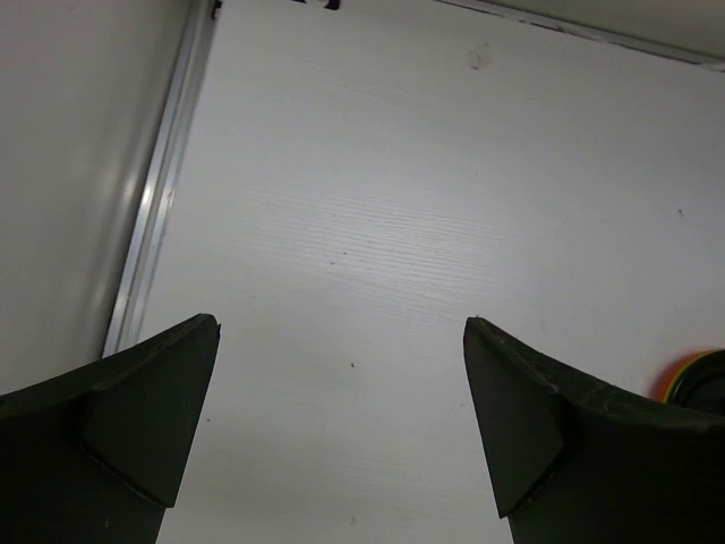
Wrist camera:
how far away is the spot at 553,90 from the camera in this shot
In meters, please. about 0.463 meters
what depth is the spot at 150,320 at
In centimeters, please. about 40.4 centimeters
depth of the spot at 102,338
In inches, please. about 16.2 inches
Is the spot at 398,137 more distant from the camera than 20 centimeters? yep
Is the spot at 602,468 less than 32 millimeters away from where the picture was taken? nope
